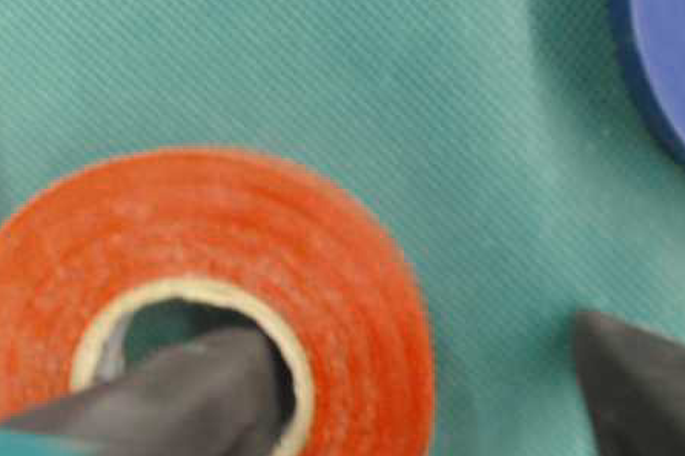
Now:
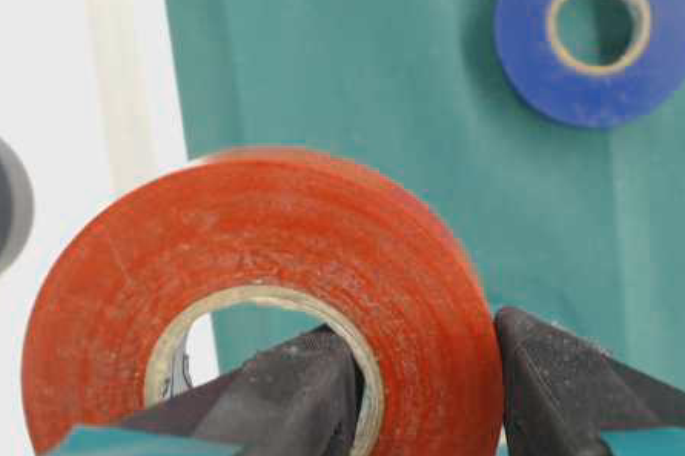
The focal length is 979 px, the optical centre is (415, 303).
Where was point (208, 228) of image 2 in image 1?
moved
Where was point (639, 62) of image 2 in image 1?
out of view
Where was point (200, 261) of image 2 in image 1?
moved
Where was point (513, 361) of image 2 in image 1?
on the gripper
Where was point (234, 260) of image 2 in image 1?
moved
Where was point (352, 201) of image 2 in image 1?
moved
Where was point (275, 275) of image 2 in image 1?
moved
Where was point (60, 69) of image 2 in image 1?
out of view
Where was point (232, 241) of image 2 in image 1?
moved
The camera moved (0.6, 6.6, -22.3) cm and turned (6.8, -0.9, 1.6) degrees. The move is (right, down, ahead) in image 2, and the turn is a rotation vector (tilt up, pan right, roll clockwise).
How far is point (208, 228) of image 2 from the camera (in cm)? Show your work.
Match in image 1: it moved, so can't triangulate
Estimated depth ≈ 13.9 cm
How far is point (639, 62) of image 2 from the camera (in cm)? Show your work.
Match in image 1: out of view, so can't triangulate
Estimated depth ≈ 35.9 cm
